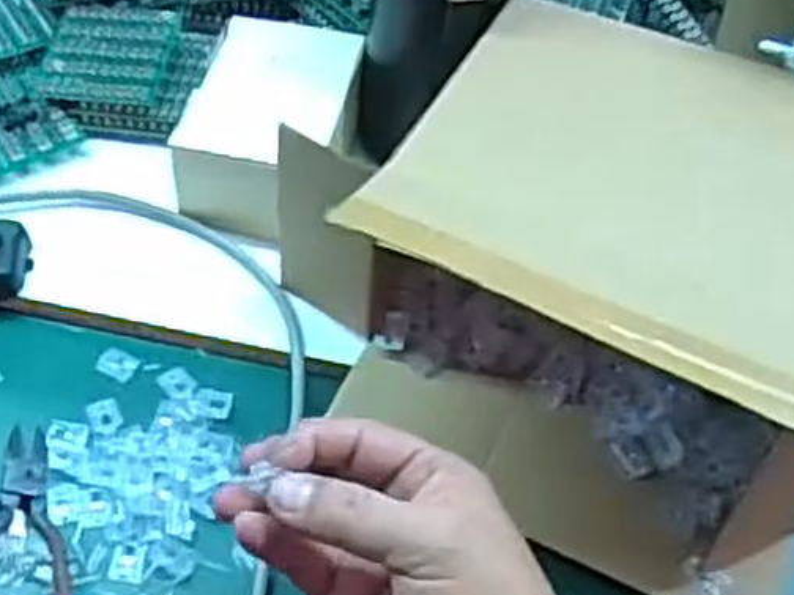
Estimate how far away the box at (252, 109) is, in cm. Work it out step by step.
Edges: (307, 25), (208, 223)
True size: about 13.3 cm
Size in the image = sqrt((307 - 208)^2 + (223 - 25)^2) = 221 px
Focal length: about 1070 px
Distance from the camera = focal length * true size / size in the image = 1070 * 13.3 / 221 = 64.4 cm
